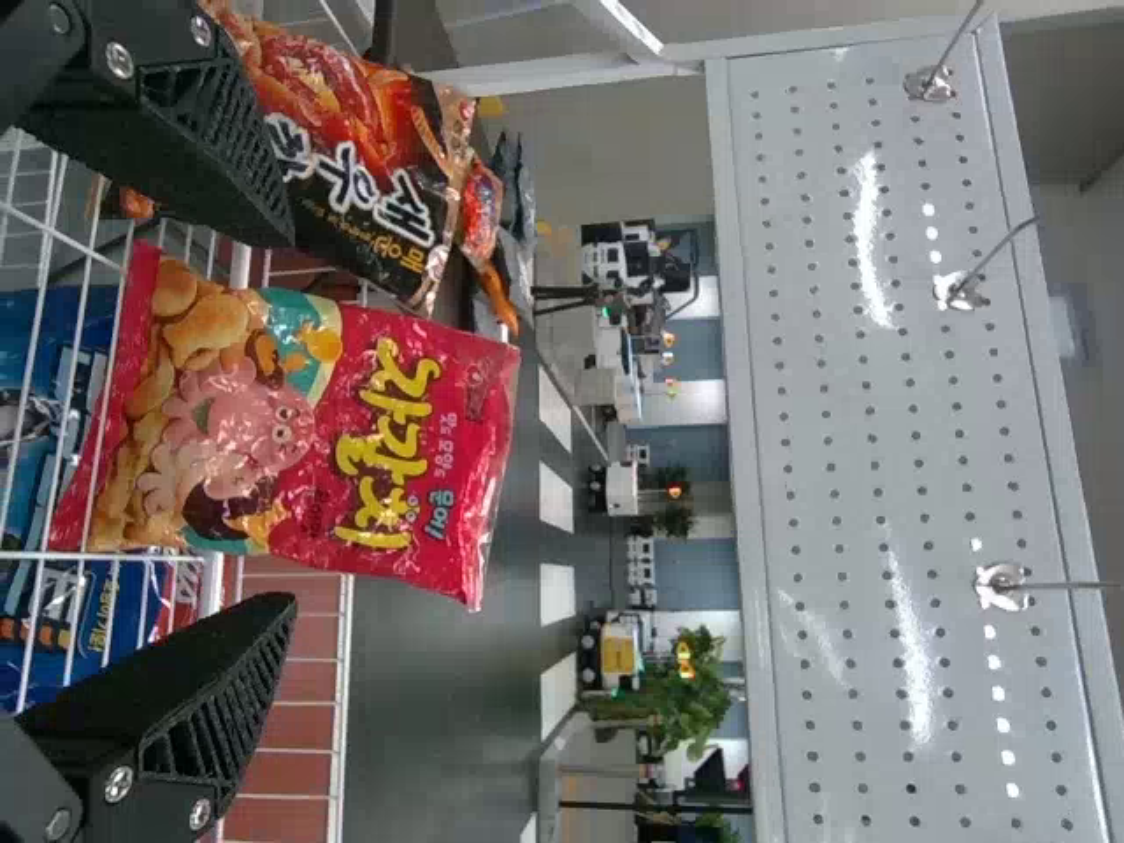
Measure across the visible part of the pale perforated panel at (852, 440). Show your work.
Physical span ≈ 19.1 cm
Edge pixels: (732, 449), (1070, 426)
Apparent span = √((1070 - 732)² + (449 - 426)²) = 339 px
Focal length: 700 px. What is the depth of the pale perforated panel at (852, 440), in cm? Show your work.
Depth = focal length × physical span / apparent span = 700 × 19.1 / 339 = 39.4 cm
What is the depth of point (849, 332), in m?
0.420
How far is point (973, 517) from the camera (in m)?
0.389
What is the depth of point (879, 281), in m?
0.424
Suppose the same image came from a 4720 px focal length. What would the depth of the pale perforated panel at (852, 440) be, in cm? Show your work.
Depth = focal length × physical span / apparent span = 4720 × 19.1 / 339 = 265.9 cm
